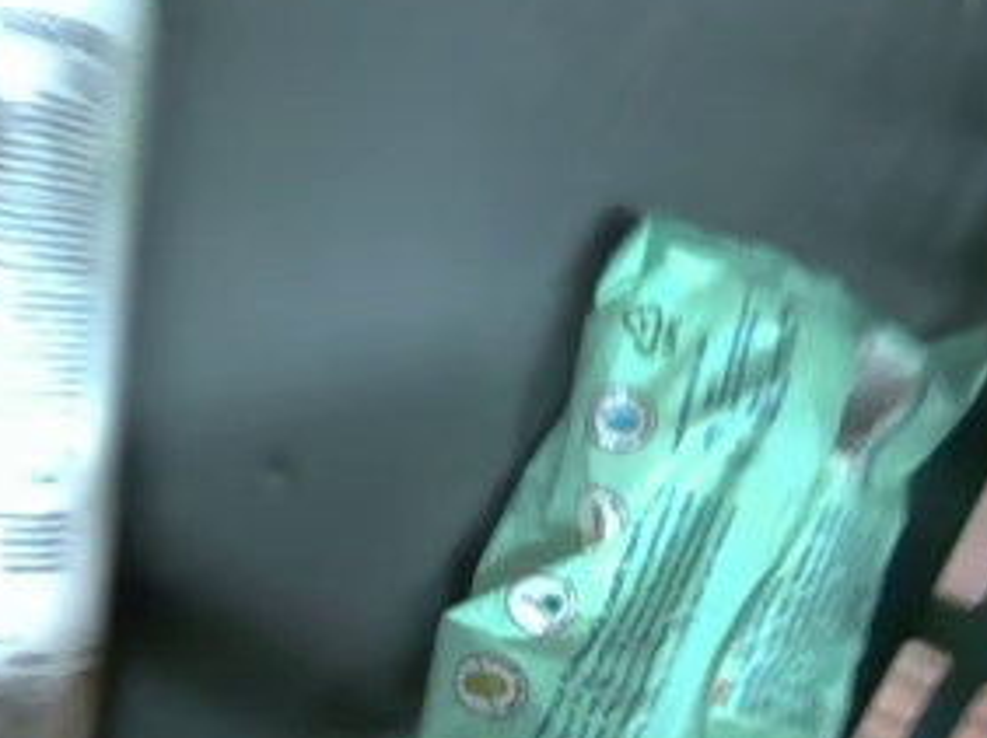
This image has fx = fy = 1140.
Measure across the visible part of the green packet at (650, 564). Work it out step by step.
Real span ≈ 6.8 cm
Opposite edges: (513, 507), (859, 651)
Span in pixels = sqrt((859 - 513)^2 + (651 - 507)^2) = 375 px
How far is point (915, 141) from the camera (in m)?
0.236
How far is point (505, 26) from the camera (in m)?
0.229
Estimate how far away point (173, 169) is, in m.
0.220
